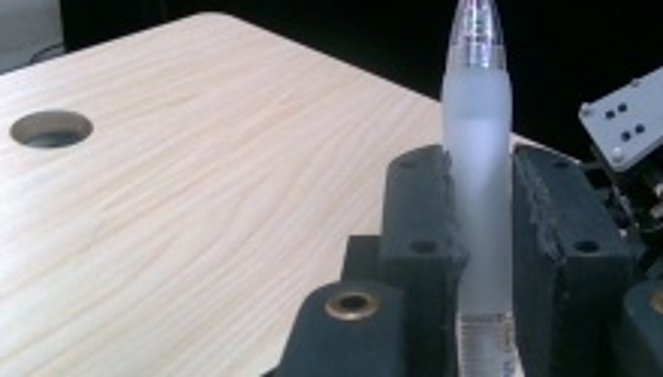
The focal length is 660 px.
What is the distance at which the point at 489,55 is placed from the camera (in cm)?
10.9

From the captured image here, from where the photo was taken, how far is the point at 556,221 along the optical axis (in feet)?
0.259

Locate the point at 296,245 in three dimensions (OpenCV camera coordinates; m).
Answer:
(-0.019, 0.034, 0.404)

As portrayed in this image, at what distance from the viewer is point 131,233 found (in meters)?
0.397

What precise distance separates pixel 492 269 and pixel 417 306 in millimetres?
23

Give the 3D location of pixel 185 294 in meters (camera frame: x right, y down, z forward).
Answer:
(-0.076, 0.056, 0.364)

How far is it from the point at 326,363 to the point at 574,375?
1.28 inches

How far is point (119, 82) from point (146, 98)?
29 mm

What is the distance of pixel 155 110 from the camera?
0.508 metres

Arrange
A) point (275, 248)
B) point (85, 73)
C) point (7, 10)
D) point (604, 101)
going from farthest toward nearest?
point (7, 10) > point (85, 73) > point (275, 248) > point (604, 101)

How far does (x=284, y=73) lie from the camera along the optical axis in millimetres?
584

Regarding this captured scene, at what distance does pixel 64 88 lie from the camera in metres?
0.518

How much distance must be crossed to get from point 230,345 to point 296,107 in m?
0.249

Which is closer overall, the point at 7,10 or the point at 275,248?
the point at 275,248

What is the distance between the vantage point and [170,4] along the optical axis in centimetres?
144.6

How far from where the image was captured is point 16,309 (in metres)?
0.345

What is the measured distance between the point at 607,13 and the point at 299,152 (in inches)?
20.57

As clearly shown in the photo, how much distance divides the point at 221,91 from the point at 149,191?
14.0cm

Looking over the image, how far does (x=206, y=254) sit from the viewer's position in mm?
390

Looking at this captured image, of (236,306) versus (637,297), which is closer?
(637,297)

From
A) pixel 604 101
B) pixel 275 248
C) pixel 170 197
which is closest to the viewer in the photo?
pixel 604 101

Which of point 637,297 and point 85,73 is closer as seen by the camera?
point 637,297

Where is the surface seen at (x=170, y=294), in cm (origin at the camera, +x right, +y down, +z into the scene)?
(-8.4, 5.6, 36.3)
